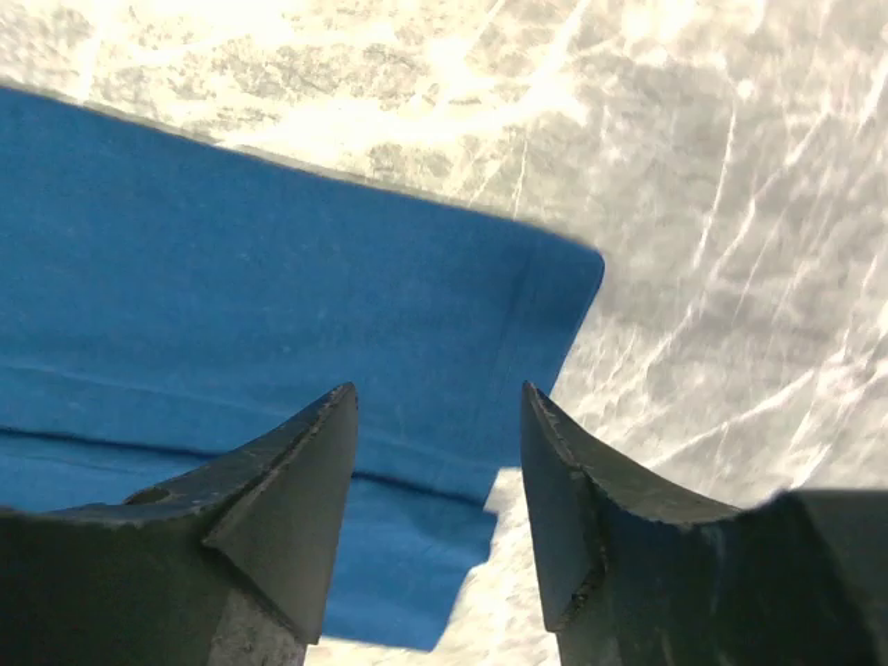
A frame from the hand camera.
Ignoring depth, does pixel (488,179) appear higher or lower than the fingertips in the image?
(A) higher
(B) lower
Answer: A
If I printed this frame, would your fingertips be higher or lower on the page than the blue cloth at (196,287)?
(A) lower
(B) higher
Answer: A
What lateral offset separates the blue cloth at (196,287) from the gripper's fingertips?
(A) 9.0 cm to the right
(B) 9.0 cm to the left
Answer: B
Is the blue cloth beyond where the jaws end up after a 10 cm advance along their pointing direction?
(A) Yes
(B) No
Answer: B
